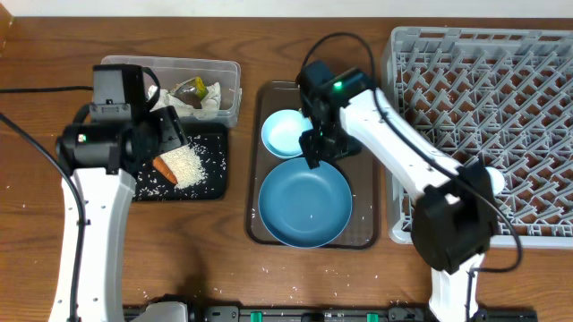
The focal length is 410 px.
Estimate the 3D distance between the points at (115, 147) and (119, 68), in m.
0.110
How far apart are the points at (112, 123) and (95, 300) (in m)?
0.188
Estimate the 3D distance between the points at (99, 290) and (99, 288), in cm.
0.2
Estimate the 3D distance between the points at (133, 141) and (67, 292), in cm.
16.9
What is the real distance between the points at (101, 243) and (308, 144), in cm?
42.6
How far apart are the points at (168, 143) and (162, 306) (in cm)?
26.7
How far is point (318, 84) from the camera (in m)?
0.663
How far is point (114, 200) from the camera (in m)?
0.431
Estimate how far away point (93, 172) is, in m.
0.435
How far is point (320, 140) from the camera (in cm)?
74.0
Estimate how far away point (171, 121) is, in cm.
62.7
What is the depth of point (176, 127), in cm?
64.9
